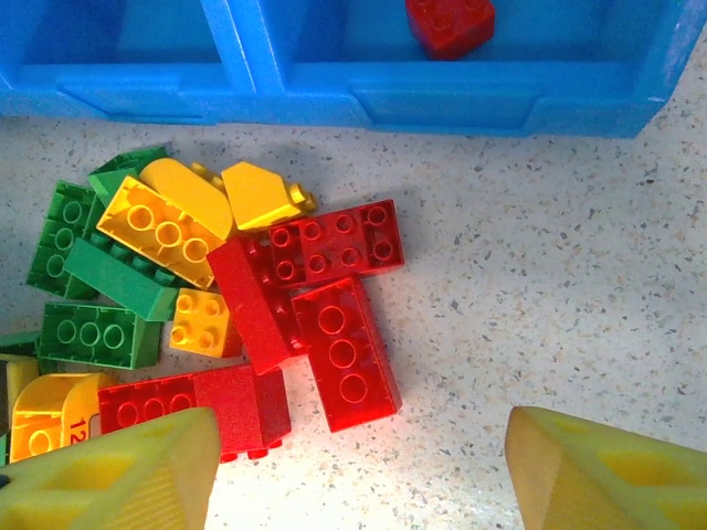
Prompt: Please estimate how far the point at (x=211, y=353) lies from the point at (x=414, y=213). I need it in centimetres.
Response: 12.3 cm

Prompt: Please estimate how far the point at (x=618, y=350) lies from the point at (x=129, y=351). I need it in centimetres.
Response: 23.7 cm

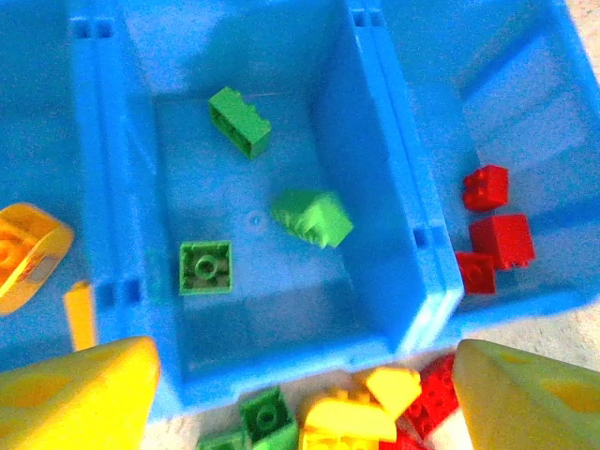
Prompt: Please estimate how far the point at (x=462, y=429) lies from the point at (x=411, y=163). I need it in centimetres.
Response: 22.1 cm

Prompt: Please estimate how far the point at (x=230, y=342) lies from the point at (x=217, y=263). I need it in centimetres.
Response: 6.2 cm

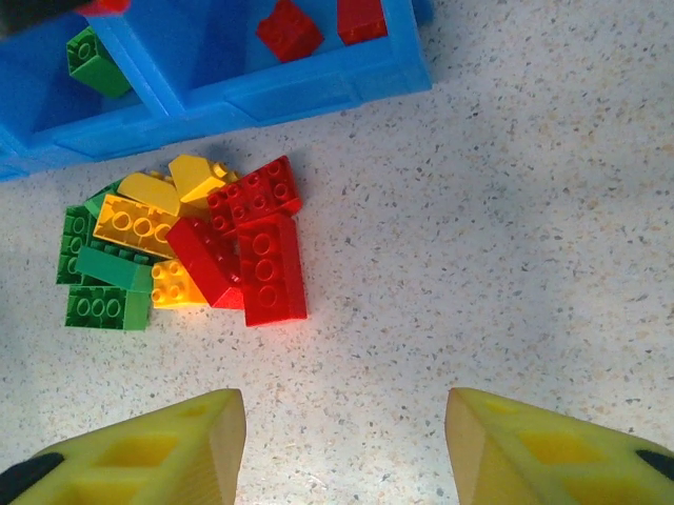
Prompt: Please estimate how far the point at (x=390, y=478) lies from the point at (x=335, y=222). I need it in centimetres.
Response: 14.8 cm

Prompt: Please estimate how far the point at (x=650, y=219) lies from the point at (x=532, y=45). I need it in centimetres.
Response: 11.2 cm

